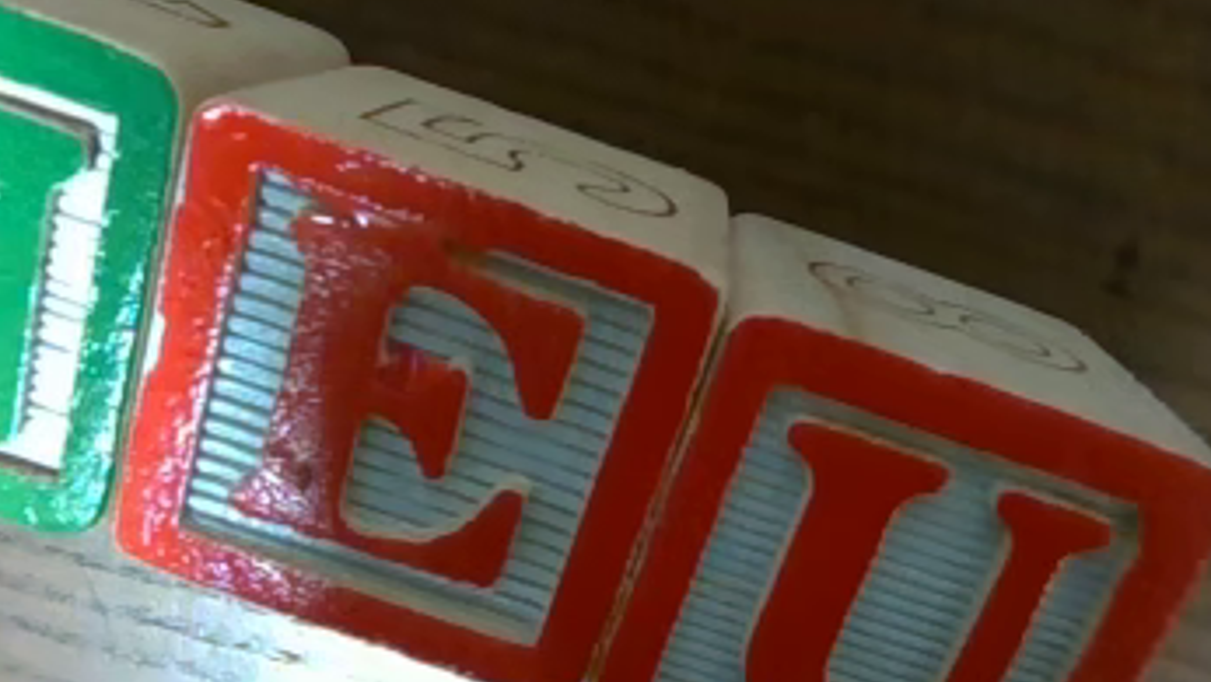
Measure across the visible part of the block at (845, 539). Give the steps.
Actual size ≈ 2.9 cm
Edge pixels: (674, 482), (1156, 642)
Apparent size = sqrt((1156 - 674)^2 + (642 - 482)^2) = 508 px
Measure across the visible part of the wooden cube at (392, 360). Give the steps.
Actual size ≈ 2.9 cm
Edge pixels: (164, 282), (667, 454)
Apparent size = sqrt((667 - 164)^2 + (454 - 282)^2) = 532 px
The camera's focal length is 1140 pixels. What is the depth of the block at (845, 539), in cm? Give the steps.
Depth = focal length * actual size / apparent size = 1140 * 2.9 / 508 = 6.5 cm
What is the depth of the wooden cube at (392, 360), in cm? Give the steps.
Depth = focal length * actual size / apparent size = 1140 * 2.9 / 532 = 6.2 cm
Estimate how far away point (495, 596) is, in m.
0.07
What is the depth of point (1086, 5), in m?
0.08
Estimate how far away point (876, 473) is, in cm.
6.2
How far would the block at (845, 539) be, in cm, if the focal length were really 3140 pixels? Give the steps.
Depth = focal length * actual size / apparent size = 3140 * 2.9 / 508 = 17.9 cm
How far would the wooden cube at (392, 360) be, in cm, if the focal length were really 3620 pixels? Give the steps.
Depth = focal length * actual size / apparent size = 3620 * 2.9 / 532 = 19.7 cm
